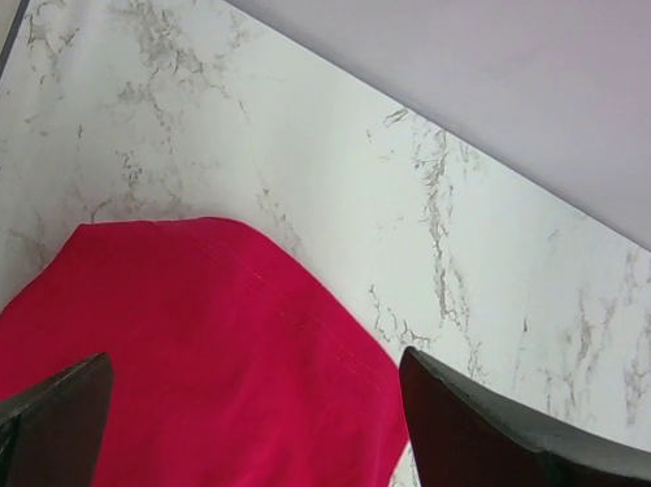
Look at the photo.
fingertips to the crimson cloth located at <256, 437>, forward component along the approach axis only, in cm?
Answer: 1.7 centimeters.
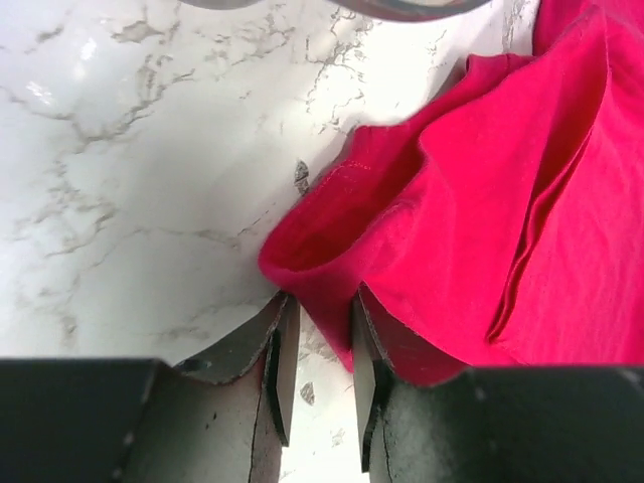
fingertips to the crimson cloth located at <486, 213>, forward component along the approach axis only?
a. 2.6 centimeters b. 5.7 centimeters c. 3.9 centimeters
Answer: b
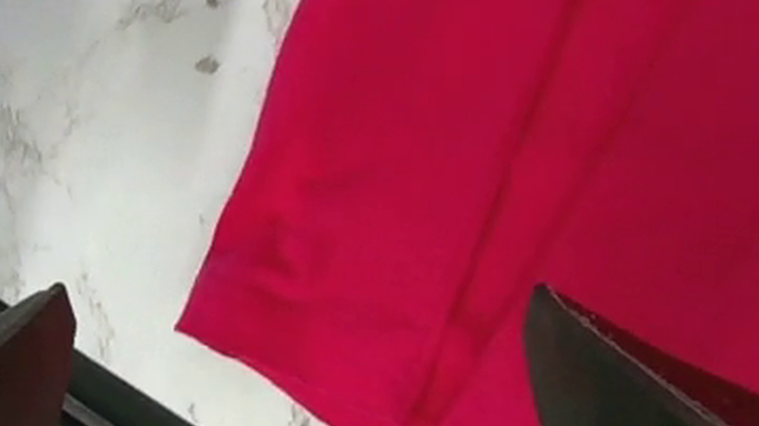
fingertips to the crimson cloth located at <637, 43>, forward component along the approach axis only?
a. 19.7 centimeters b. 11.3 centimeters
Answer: b
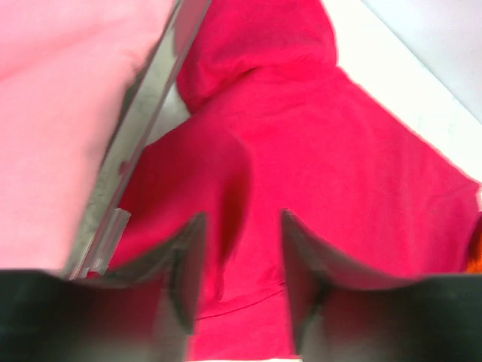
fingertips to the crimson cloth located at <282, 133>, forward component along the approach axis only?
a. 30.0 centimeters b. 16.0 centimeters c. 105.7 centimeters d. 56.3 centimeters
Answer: b
